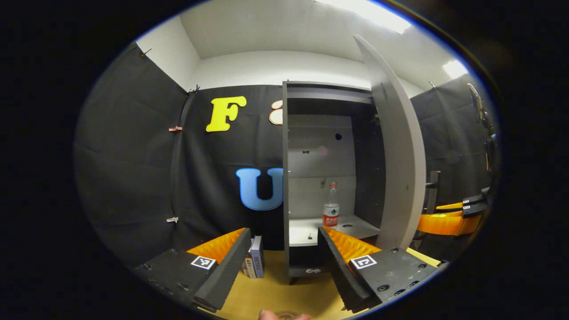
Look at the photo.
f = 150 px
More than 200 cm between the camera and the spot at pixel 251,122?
Nope
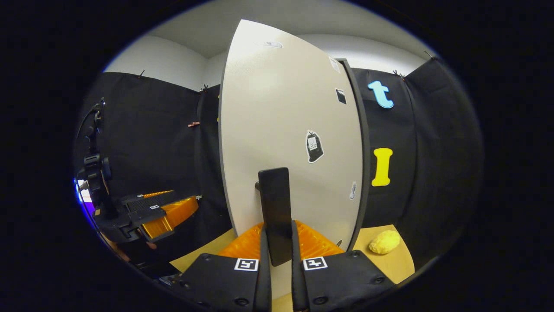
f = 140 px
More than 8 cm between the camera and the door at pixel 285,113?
Yep
